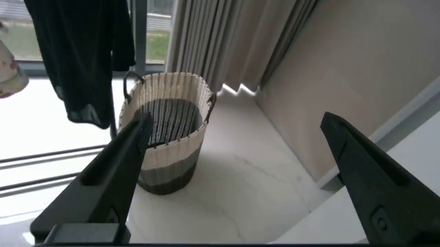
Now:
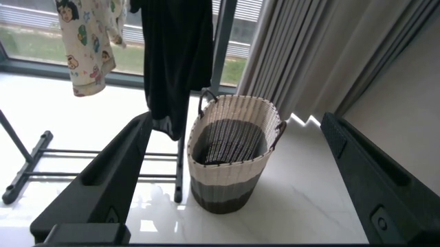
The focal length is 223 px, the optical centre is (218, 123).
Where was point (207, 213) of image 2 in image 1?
[155, 196]
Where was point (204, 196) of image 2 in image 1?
[147, 181]
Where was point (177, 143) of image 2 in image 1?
[108, 131]
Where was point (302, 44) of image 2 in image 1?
[223, 14]
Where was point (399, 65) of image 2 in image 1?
[308, 29]
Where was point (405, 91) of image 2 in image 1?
[315, 52]
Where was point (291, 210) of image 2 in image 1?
[234, 175]
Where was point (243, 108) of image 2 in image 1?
[173, 86]
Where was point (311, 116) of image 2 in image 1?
[242, 85]
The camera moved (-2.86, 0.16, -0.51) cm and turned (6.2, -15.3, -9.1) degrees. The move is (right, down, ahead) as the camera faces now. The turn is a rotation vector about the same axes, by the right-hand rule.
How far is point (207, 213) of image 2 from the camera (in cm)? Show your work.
Match in image 1: (155, 196)
Lens distortion: small
With the camera's turn undone = (155, 196) rotated by (-6.2, 15.3, 9.1) degrees = (202, 213)
Disparity in x = 202 - 207 = -5 px, too small to triangulate
Depth by eye: about 110.9 cm
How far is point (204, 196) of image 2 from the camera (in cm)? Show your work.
Match in image 1: (147, 181)
Lens distortion: small
With the camera's turn undone = (147, 181) rotated by (-6.2, 15.3, 9.1) degrees = (198, 197)
Disparity in x = 198 - 204 = -6 px, too small to triangulate
Depth by eye: about 96.8 cm
